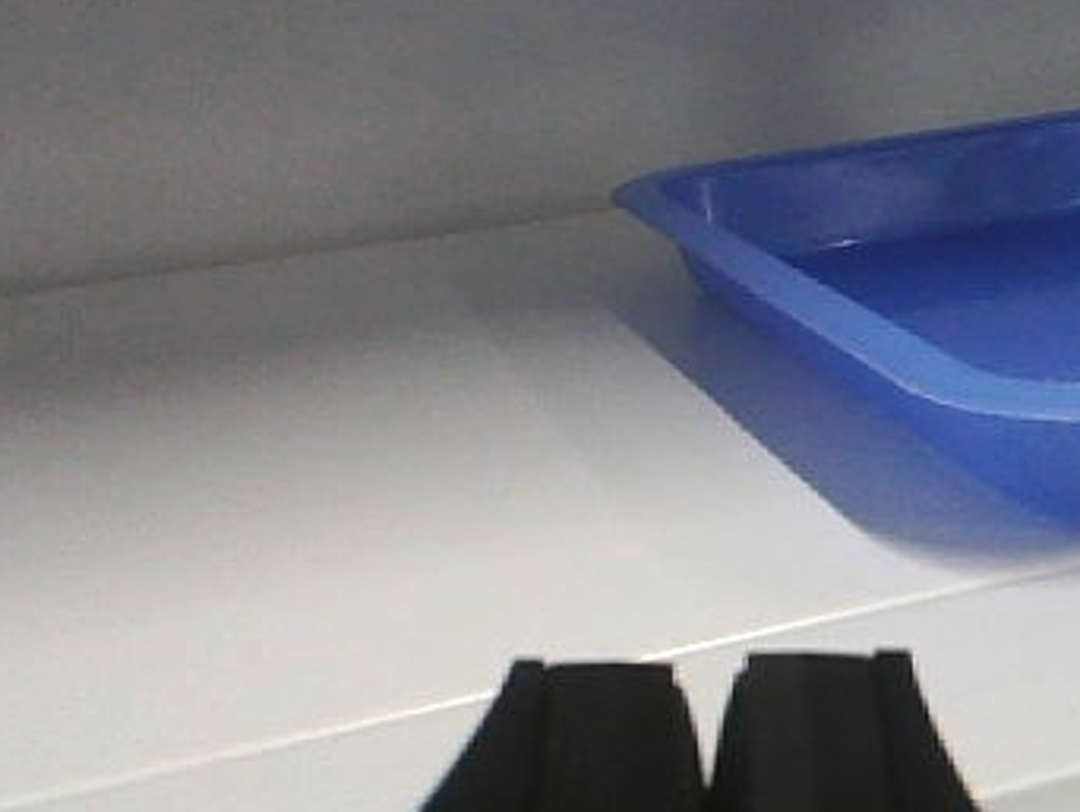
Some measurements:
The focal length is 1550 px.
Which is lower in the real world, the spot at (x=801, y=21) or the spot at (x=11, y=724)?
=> The spot at (x=11, y=724).
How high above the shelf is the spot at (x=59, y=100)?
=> ~6.2 cm.
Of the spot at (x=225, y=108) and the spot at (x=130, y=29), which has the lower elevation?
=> The spot at (x=225, y=108).
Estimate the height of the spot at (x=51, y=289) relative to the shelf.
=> ~0.0 cm.
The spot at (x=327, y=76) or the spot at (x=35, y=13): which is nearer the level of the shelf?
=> The spot at (x=327, y=76).
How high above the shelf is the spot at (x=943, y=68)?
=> ~3.4 cm.
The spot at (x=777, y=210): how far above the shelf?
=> ~1.5 cm.
